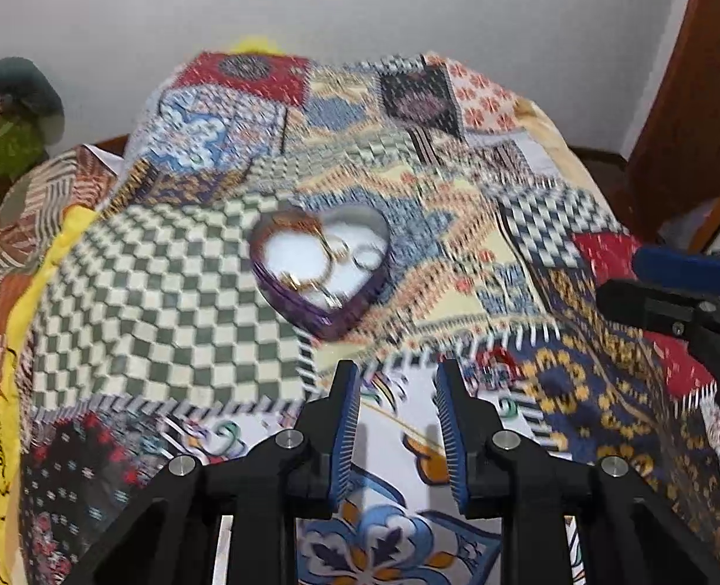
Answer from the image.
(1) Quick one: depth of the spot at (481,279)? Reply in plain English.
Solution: The range from the camera to the spot at (481,279) is 0.239 meters.
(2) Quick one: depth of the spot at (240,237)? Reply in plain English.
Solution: The range from the camera to the spot at (240,237) is 0.278 meters.
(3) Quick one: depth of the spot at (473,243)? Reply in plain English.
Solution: The range from the camera to the spot at (473,243) is 0.262 meters.
